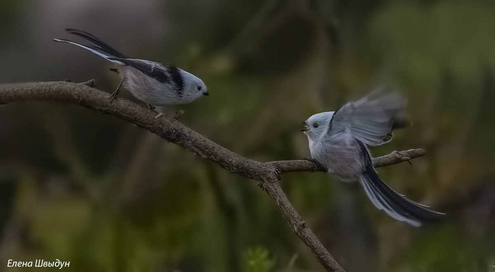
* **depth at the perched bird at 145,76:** 57.4 cm
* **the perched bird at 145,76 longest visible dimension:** 12.8 cm
